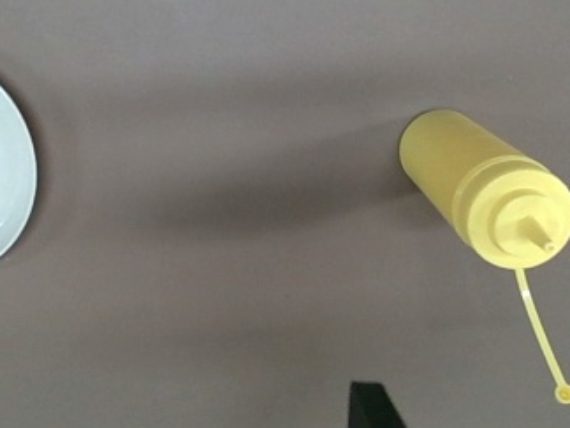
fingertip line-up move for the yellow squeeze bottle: right: 0.184 m, up: 0.004 m
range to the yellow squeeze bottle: 0.379 m
